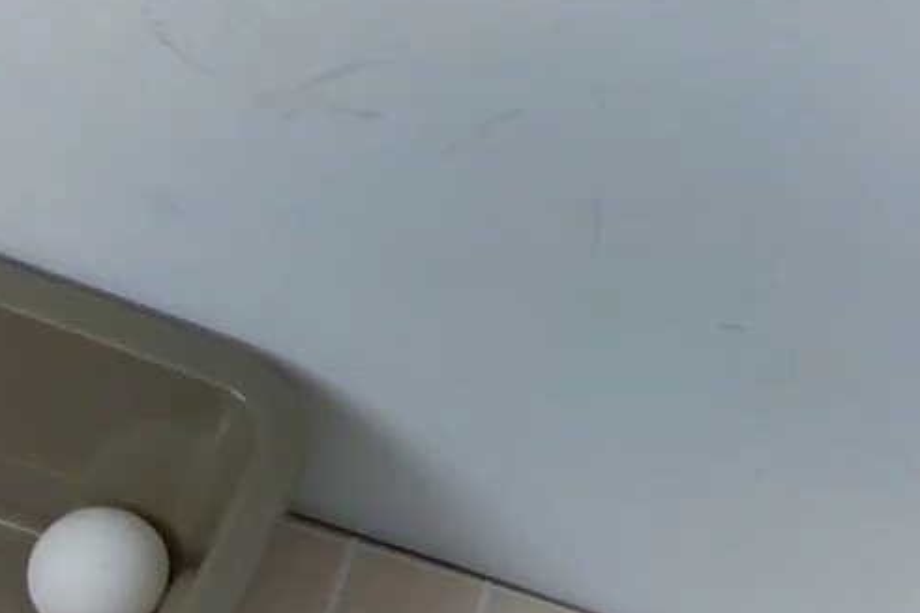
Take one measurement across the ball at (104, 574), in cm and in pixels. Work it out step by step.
Physical span ≈ 3.9 cm
Endpoints: (29, 574), (167, 574)
Span in the image = 167 - 29 = 138 px
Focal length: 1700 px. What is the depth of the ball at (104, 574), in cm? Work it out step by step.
Distance from the camera = focal length × physical span / span in the image = 1700 × 3.9 / 138 = 48.0 cm
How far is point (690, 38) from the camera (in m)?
0.380
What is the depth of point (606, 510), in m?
0.539
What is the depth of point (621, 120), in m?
0.404
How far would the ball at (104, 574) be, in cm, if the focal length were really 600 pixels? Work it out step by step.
Distance from the camera = focal length × physical span / span in the image = 600 × 3.9 / 138 = 17.0 cm
